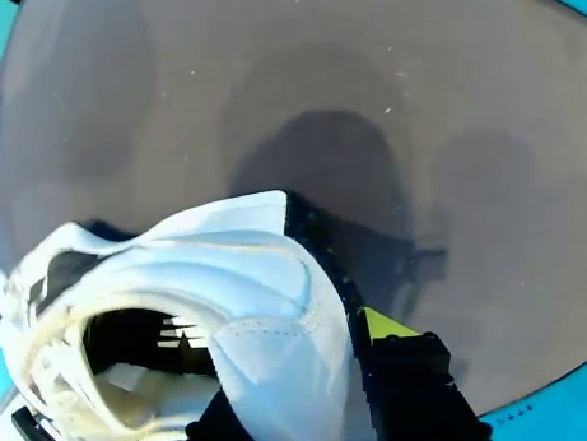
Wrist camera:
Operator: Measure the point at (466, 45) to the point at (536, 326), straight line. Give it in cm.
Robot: 22.9 centimeters.
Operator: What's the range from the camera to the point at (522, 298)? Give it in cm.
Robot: 14.0 centimeters.
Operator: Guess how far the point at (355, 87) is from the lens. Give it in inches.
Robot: 4.9 inches.
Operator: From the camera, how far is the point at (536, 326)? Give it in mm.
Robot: 144 millimeters.
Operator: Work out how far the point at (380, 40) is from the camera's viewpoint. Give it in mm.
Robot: 116 millimeters.
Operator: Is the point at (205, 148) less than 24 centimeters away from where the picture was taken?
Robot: Yes.
